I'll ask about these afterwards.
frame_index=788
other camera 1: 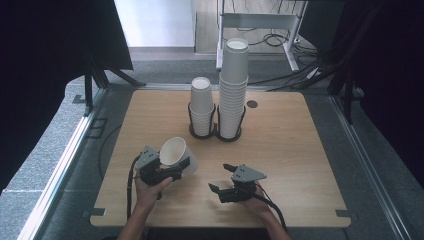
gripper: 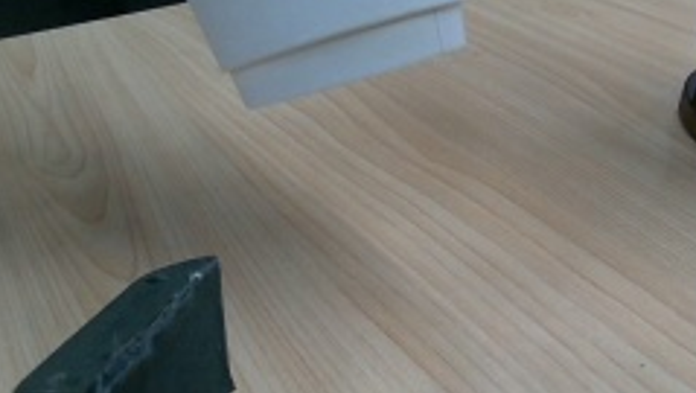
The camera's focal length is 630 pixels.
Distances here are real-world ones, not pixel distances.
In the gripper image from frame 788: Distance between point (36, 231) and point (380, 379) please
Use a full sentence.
distance from point (36, 231) to point (380, 379) is roughly 14 cm
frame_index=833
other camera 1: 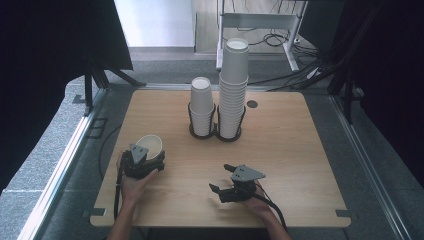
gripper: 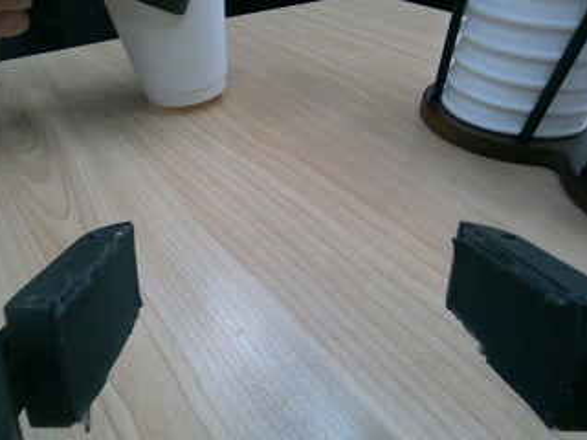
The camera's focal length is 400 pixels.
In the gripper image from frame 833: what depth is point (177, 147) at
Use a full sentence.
The camera sees point (177, 147) at a depth of 24 cm.
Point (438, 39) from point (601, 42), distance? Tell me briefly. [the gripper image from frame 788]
Straight-line distance, point (438, 39) to point (601, 42): 23 cm.
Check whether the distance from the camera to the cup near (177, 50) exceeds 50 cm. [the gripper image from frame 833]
No
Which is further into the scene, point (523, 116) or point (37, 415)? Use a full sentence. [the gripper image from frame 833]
Out of point (523, 116) and point (37, 415), the one further from the camera is point (523, 116).
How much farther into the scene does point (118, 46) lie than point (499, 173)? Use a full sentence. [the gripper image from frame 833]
Along the optical axis, point (118, 46) is offset behind point (499, 173) by 14 cm.
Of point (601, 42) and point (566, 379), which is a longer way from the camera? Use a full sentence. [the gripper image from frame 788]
For point (601, 42) versus point (566, 379), the deeper object is point (601, 42).
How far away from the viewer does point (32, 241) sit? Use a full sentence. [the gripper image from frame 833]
The camera sees point (32, 241) at a depth of 17 cm.
